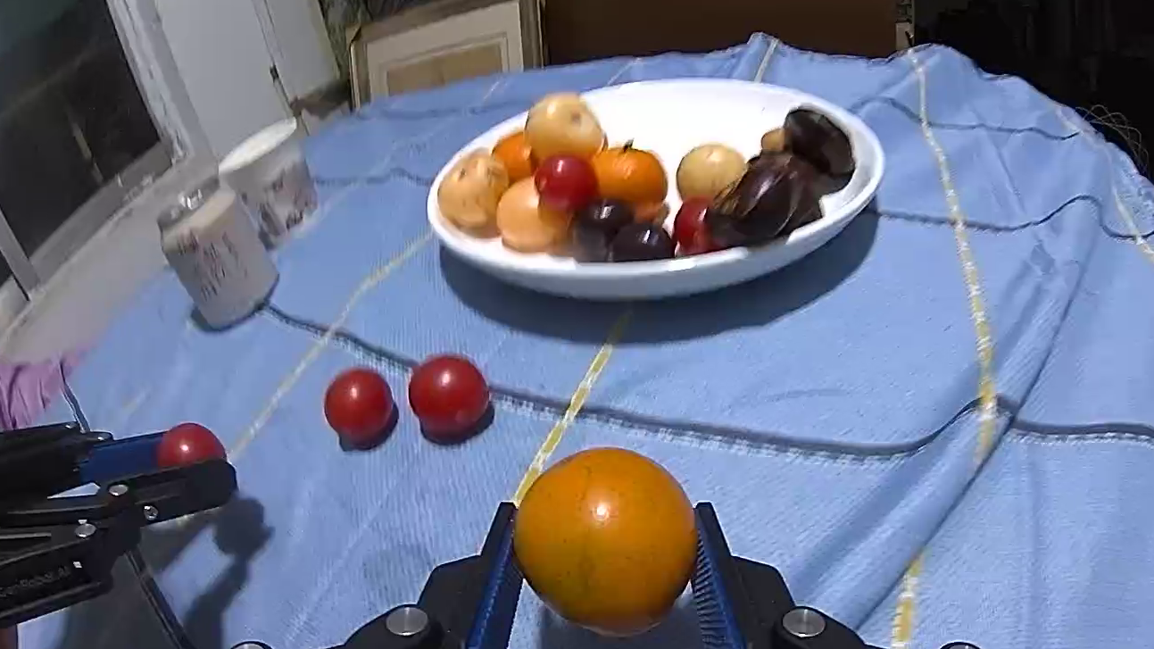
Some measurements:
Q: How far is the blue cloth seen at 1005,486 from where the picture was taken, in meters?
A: around 0.149 m
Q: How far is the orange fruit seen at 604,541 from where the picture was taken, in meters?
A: around 0.098 m
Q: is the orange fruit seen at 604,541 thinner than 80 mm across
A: yes
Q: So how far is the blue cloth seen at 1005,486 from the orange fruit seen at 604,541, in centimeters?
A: around 14.5 cm
